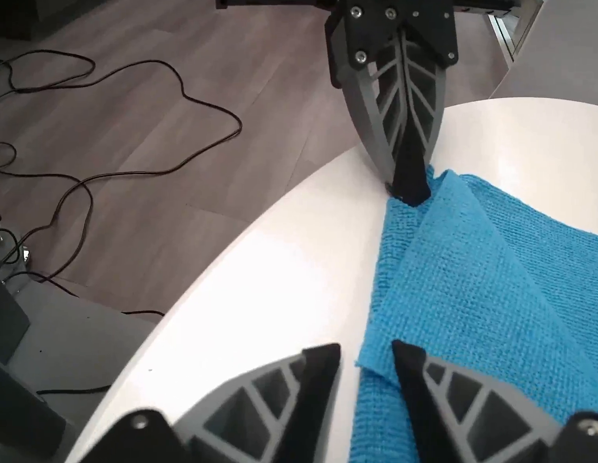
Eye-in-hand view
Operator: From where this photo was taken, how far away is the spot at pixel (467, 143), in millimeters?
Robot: 231 millimeters.
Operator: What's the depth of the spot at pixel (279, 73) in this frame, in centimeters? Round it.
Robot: 177 centimeters.
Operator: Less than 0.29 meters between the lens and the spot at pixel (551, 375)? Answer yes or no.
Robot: Yes.
